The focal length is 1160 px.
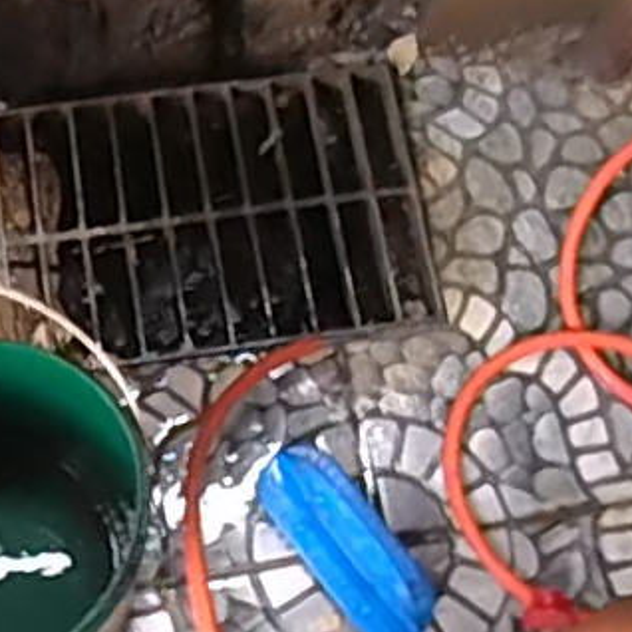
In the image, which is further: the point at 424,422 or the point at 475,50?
the point at 475,50

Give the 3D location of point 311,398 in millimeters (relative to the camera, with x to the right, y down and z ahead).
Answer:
(-4, 55, 791)

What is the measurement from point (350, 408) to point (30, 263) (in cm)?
25.0

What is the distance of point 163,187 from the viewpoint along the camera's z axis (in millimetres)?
820

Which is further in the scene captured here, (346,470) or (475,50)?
(475,50)

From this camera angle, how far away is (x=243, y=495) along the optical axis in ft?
2.502

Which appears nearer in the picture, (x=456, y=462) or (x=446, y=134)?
(x=456, y=462)

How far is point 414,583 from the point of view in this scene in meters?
0.731

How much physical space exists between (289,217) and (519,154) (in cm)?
18.3

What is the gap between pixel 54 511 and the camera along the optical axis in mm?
736

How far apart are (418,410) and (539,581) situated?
13.1 cm

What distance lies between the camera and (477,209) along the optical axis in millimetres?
850

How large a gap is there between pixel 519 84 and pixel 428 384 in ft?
0.833

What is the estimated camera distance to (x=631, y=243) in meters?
0.861

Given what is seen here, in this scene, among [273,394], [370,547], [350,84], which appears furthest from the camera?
[350,84]

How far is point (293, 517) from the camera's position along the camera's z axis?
29.12 inches

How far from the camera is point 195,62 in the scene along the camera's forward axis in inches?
34.00

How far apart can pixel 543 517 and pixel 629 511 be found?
0.190 ft

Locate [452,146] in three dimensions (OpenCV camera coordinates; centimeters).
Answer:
(10.1, -12.7, 86.7)

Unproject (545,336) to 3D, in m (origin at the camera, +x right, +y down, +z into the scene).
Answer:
(0.159, 0.014, 0.822)

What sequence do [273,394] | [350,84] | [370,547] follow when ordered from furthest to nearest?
[350,84]
[273,394]
[370,547]

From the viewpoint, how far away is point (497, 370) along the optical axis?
0.811 meters

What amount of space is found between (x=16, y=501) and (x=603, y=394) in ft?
1.304
